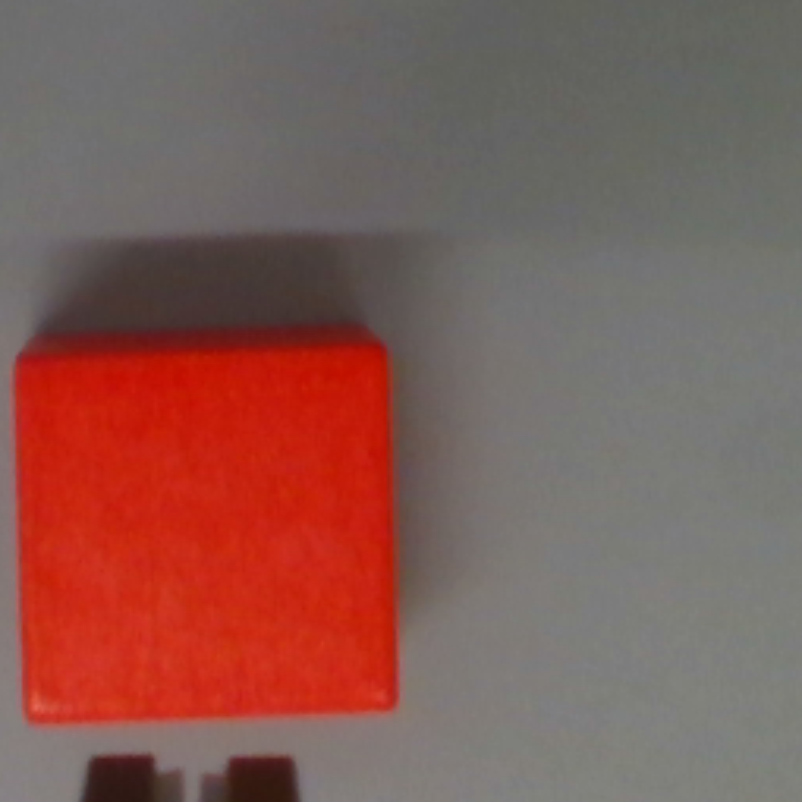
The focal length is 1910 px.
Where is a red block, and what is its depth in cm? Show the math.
Location: (202, 473)
Opposite edges: (199, 335), (211, 716)
Apparent span = √((211 - 199)² + (716 - 335)²) = 381 px
Physical span ≈ 4.4 cm
Distance = focal length × physical span / apparent span = 1910 × 4.4 / 381 = 22.1 cm
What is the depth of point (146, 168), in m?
0.243
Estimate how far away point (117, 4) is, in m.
0.241
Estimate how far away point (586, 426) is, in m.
0.246
